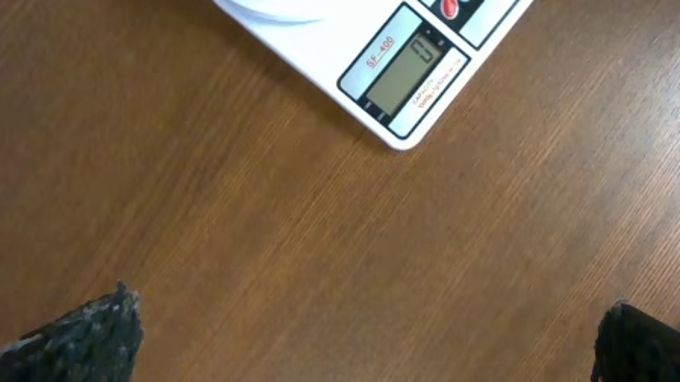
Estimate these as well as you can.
<question>Determine the lateral and vertical displacement of the end effector required to align it with the red button in the gripper's frame. No need to be exact.</question>
<answer>Move 5 cm to the right and 2 cm up.</answer>
<question>Determine the lateral and vertical displacement of the end effector required to align it with the scale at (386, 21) in the gripper's frame. No need to be exact.</question>
<answer>Move 1 cm to the right and 1 cm up.</answer>
<question>What's the approach-axis offset to the red button from the fingertips? No need to be exact.</question>
<answer>Still 25 cm.</answer>
<question>Quick one: depth of the scale? No need to be exact.</question>
<answer>30 cm.</answer>
